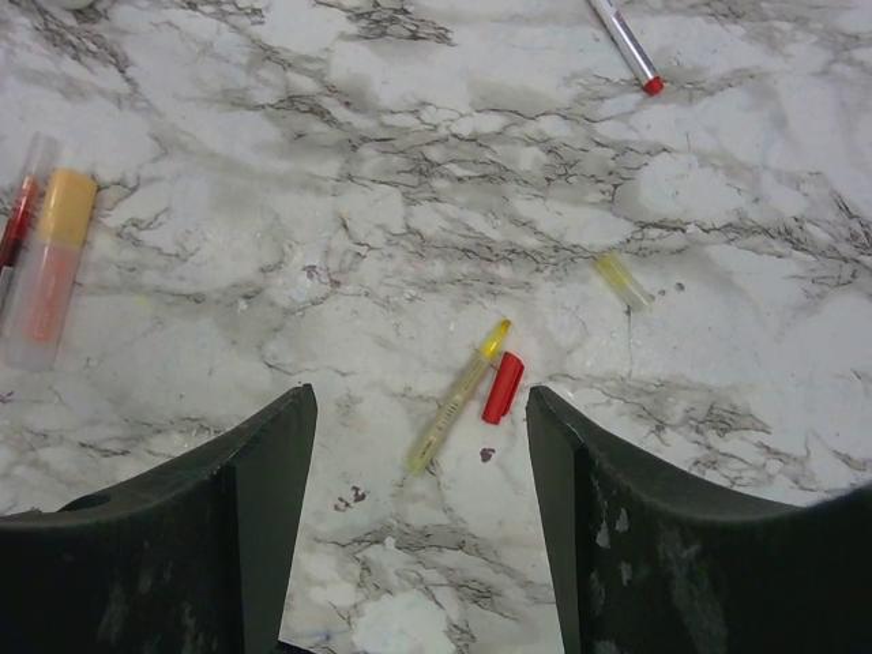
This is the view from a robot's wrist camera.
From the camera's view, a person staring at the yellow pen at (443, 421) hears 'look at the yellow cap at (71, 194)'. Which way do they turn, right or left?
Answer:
Left
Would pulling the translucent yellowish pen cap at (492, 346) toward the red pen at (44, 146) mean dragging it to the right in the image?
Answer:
No
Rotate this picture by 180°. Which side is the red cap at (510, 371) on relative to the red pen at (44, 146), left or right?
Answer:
Left
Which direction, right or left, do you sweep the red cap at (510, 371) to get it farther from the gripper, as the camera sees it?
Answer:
Right
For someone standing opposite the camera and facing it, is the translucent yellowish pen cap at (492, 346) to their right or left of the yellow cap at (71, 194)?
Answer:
Left
